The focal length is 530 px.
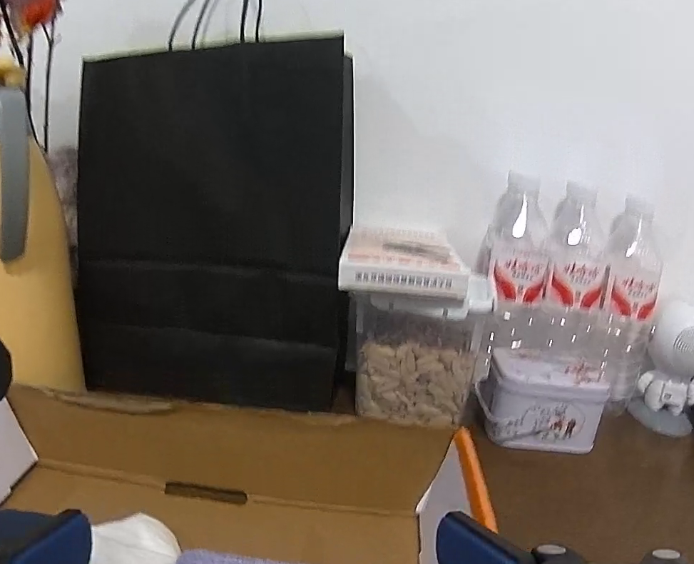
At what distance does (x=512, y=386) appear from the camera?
1.399 feet

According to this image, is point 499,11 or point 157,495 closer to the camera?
point 157,495

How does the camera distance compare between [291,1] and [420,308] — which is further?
[291,1]

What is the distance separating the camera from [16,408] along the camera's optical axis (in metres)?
0.325

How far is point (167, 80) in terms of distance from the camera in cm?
43.2

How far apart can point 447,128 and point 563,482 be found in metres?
0.346

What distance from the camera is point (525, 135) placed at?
51.1 centimetres

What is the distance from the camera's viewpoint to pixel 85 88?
1.431ft

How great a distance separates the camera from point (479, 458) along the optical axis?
1.353 feet

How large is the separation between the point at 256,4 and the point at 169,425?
432 mm

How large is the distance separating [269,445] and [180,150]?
269 mm

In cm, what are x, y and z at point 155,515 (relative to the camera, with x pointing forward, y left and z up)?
(30.4, 12.4, -15.0)

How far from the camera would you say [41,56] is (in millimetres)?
514

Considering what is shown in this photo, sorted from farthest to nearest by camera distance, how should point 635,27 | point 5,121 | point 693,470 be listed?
point 635,27, point 693,470, point 5,121

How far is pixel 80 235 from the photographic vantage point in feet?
1.520

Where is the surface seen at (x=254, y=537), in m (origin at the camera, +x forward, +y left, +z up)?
(0.295, 0.055, -0.156)

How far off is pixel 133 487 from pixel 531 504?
29.3cm

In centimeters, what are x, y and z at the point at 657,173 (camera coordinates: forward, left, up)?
(49.9, -33.9, 13.2)

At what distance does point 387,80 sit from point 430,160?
92 millimetres

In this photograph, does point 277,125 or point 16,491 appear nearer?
point 16,491

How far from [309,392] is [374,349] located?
0.072m

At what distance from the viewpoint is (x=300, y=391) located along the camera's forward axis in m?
0.463

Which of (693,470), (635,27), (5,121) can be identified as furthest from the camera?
(635,27)
